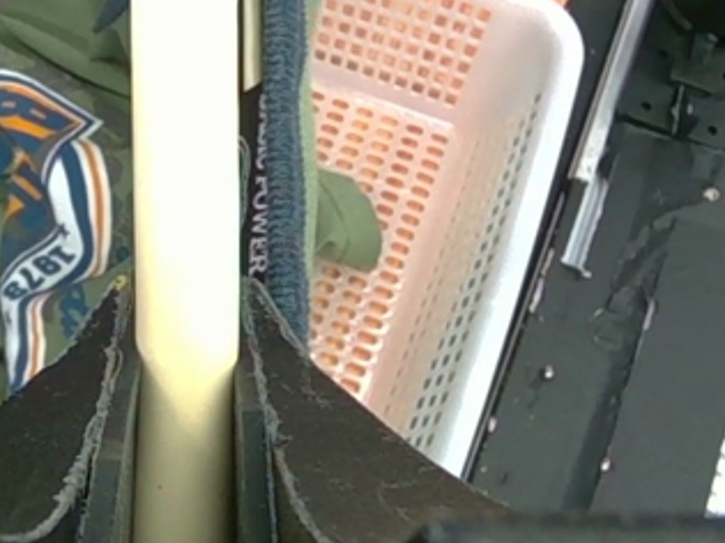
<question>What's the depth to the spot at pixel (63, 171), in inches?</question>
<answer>~16.1 in</answer>
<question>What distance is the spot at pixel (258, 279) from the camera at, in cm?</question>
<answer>~13.3 cm</answer>
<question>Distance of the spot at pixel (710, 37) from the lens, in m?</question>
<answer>~0.643 m</answer>
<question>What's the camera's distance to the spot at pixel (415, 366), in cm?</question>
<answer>~54.1 cm</answer>
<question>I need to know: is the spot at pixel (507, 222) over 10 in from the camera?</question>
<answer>yes</answer>
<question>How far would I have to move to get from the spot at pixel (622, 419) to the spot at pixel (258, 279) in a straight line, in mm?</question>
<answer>~472 mm</answer>
